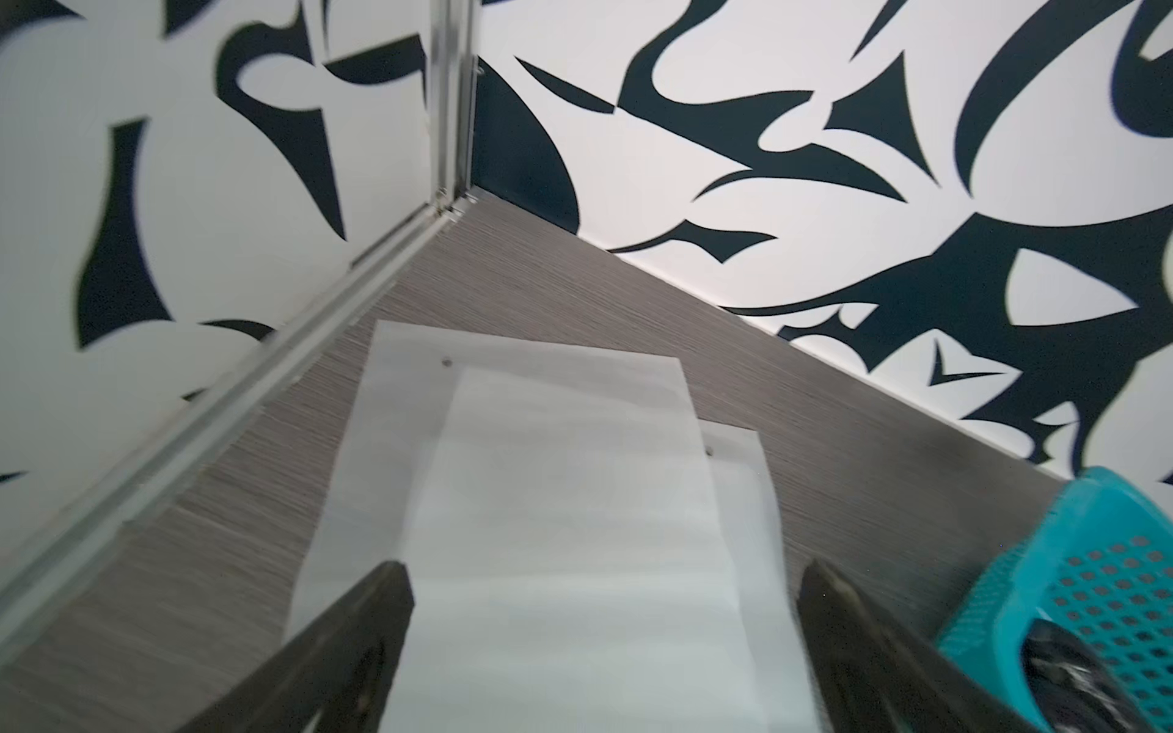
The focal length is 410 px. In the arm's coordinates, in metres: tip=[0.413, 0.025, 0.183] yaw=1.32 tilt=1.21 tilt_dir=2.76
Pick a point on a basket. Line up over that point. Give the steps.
Basket: at (1085, 576)
Going straight down, the gripper lands at: (496, 668)
Offset right in the image ≈ 0.427 m
Offset up in the image ≈ 0.058 m
Image right, in the arm's axes = (cos(yaw), sin(yaw)) = (cos(1.32), sin(1.32)) = (0.248, 0.969)
Image up, in the arm's axes = (-sin(yaw), cos(yaw)) = (-0.969, 0.248)
Move = offset right × image right + offset up × image up = 0.427 × (0.248, 0.969) + 0.058 × (-0.969, 0.248) = (0.050, 0.428) m
Goal = tip + move = (0.413, 0.025) + (0.050, 0.428) = (0.463, 0.453) m
Length of the move = √(0.050² + 0.428²) = 0.431 m
Already lined up (within 0.02 m)? 0.431 ≥ 0.02, so no
